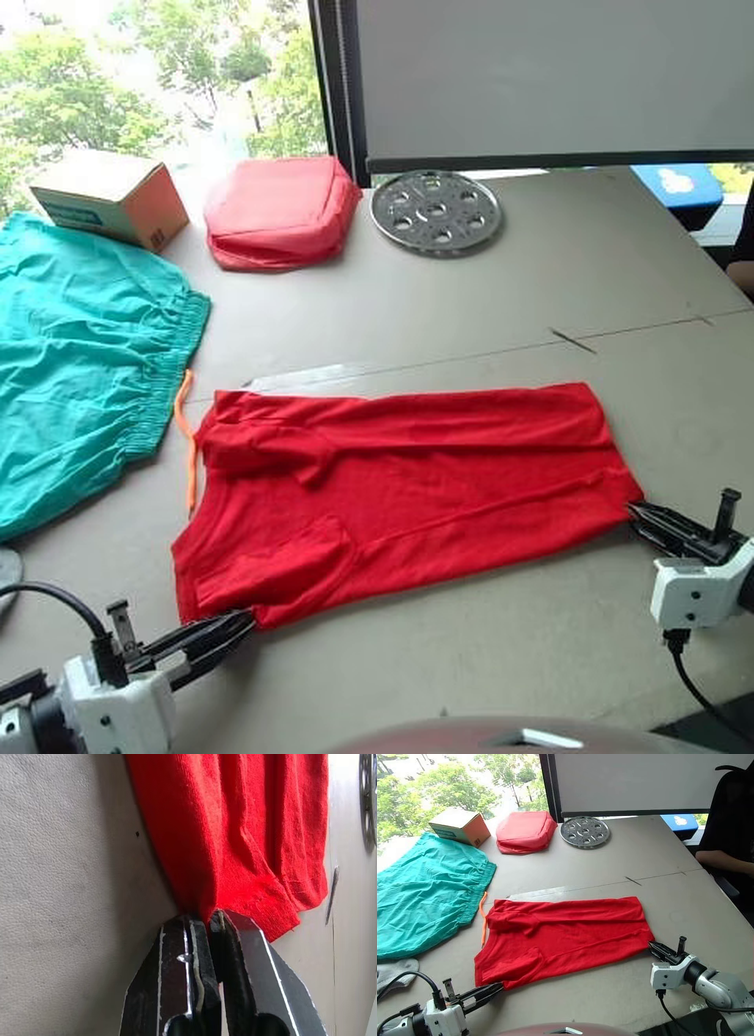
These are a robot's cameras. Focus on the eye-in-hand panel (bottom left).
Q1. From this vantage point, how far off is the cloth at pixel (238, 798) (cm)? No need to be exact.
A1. 12

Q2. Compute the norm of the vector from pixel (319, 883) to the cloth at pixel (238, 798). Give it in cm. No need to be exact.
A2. 11

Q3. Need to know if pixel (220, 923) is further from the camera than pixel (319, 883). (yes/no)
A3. No

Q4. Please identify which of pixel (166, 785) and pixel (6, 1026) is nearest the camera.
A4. pixel (6, 1026)

